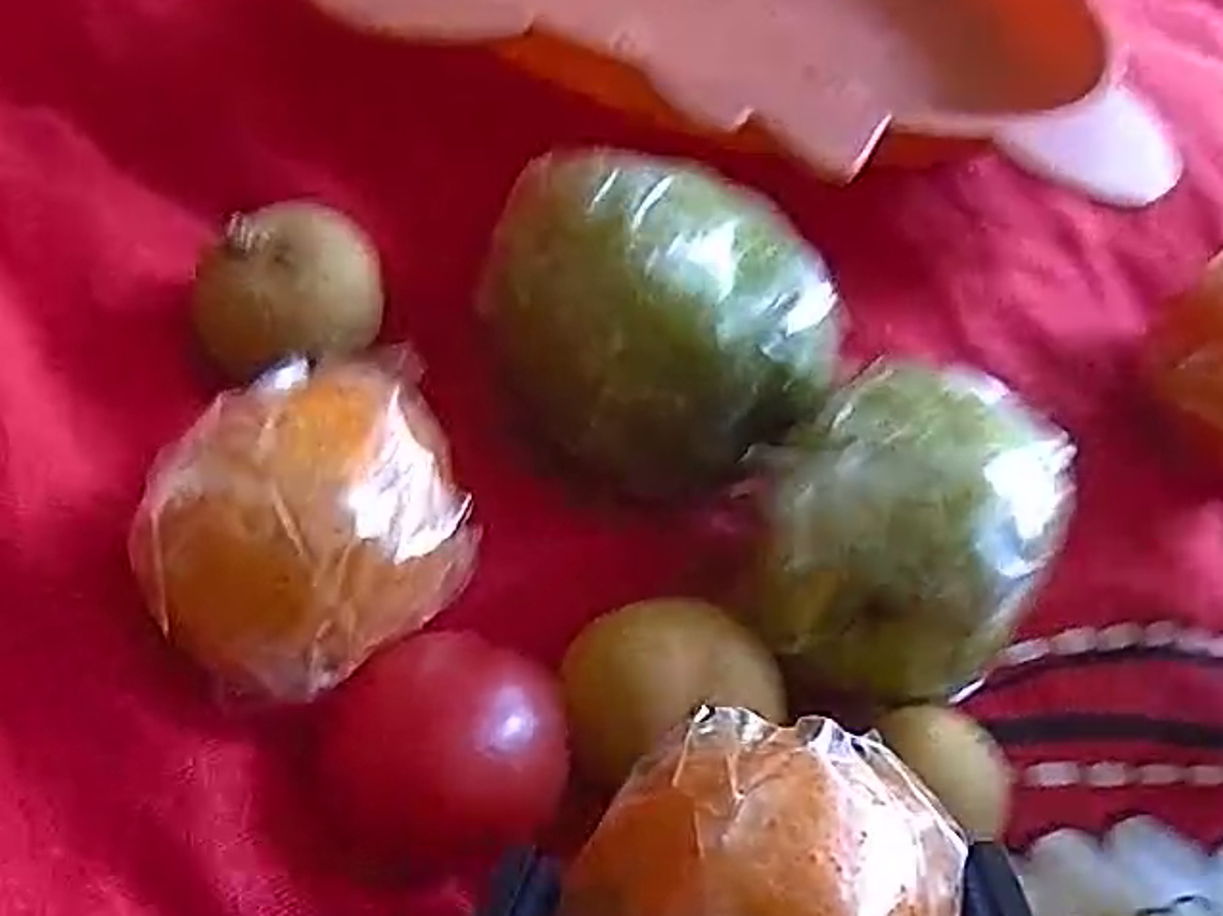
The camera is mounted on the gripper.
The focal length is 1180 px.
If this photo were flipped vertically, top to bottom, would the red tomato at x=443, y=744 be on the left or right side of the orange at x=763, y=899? Left
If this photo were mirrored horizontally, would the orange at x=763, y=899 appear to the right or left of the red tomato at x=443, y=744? Left
